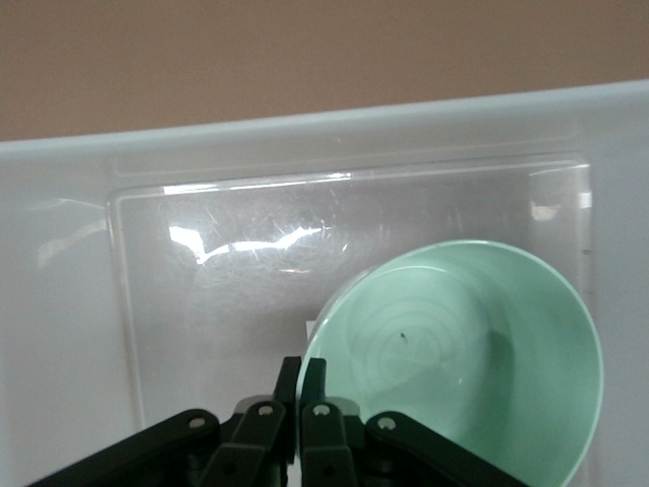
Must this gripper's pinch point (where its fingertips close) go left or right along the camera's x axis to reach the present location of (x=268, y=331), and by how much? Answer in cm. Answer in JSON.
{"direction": "left", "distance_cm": 2.8}

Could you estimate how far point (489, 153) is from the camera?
222 mm

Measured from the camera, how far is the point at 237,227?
0.808 ft

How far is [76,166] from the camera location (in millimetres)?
179

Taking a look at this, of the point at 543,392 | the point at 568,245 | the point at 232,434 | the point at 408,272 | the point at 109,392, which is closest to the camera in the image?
the point at 232,434

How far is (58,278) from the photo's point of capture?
22.0cm

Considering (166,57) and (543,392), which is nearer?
(543,392)

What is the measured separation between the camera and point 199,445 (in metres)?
0.11

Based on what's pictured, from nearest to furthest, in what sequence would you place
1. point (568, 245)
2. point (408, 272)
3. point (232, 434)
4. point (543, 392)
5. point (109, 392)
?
point (232, 434) < point (543, 392) < point (408, 272) < point (568, 245) < point (109, 392)

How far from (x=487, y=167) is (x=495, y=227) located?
0.118 feet

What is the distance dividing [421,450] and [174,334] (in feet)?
0.66

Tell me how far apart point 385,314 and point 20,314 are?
0.639 ft

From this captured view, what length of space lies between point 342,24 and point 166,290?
19.7cm

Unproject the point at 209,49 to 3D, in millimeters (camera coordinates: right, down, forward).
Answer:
(-72, -122, 239)

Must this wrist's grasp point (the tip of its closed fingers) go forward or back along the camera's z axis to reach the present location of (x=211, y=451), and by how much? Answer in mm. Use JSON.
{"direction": "back", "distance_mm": 56}

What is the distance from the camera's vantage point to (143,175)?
0.22 m

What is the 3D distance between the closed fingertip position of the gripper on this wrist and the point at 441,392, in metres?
0.08

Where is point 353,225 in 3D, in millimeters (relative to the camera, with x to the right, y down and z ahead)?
(16, -13, 241)

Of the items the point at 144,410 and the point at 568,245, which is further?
the point at 144,410

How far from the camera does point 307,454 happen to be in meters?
0.09

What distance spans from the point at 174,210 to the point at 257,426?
173 mm

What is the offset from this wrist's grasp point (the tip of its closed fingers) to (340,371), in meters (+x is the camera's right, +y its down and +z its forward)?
(0.017, 0.002, 0.041)

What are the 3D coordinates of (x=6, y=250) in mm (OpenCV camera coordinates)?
(-168, 1, 204)

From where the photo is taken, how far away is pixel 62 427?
22.4 cm

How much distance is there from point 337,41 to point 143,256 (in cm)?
18.0

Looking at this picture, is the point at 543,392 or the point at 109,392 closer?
the point at 543,392

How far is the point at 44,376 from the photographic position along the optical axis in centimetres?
21.6
